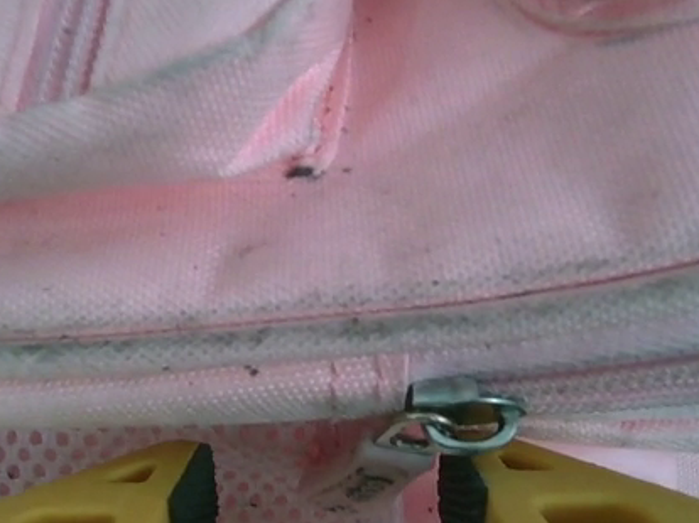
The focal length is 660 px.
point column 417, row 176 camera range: 11.8 centimeters
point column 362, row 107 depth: 12.8 centimeters
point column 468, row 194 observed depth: 11.3 centimeters
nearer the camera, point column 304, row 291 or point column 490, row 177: point column 304, row 291
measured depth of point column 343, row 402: 8.6 centimeters
